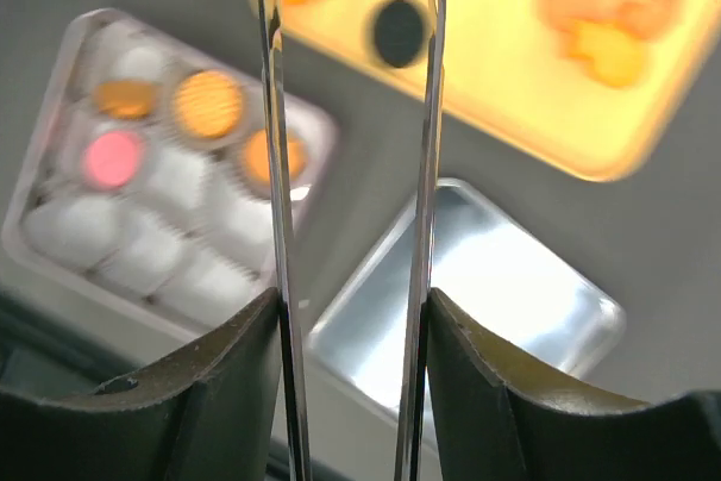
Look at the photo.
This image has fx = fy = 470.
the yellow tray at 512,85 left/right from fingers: Right 0.112 m
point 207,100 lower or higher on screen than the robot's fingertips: Higher
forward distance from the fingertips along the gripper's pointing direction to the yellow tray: 0.221 m
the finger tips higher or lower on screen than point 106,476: Higher
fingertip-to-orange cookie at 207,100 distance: 0.249 m
